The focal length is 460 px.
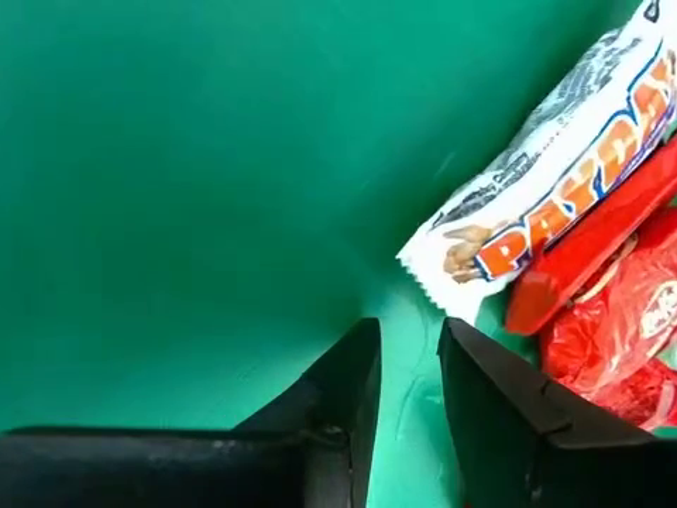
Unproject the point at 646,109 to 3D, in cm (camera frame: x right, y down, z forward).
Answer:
(7.8, -3.6, 11.2)

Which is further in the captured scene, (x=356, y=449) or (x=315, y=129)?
(x=315, y=129)

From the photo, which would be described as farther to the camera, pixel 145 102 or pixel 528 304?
pixel 528 304

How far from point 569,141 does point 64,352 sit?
0.387ft

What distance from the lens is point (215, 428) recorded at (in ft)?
0.345

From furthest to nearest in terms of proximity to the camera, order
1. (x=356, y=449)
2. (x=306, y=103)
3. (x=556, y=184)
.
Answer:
(x=556, y=184) → (x=306, y=103) → (x=356, y=449)

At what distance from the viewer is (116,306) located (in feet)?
0.286

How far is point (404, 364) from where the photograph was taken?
12.7cm

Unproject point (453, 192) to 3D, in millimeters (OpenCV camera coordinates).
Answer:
(29, -15, 115)

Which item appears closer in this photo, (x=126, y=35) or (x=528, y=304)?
(x=126, y=35)

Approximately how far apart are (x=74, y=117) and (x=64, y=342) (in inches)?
1.58

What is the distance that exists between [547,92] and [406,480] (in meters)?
0.123

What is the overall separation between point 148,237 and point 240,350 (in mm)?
32

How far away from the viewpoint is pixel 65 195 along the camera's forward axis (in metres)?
0.078

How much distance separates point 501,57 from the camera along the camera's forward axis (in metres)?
0.108

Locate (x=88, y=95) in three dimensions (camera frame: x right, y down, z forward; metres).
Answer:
(-0.040, -0.026, 0.074)

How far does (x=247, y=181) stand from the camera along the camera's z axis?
3.56 inches

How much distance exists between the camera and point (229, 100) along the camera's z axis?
0.084 metres

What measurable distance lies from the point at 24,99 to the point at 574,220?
12.2 centimetres

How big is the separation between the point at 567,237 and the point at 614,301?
3.0cm

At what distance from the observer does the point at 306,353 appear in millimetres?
111

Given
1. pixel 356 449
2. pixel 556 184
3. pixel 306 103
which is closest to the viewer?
pixel 356 449

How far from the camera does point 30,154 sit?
0.074 m
